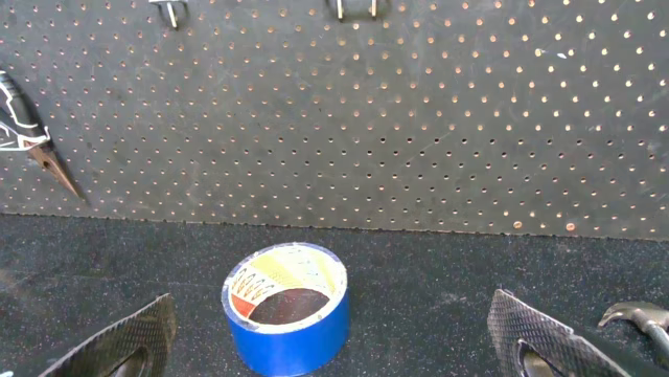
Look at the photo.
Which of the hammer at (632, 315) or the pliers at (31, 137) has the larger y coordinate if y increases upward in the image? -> the pliers
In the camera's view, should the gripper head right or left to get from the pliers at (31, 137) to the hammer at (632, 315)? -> right
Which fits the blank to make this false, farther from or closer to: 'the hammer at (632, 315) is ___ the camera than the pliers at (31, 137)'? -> farther from
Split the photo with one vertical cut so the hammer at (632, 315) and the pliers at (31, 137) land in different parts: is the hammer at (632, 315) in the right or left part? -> right
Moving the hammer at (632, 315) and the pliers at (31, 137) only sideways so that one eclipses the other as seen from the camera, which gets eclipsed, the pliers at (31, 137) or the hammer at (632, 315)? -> the pliers
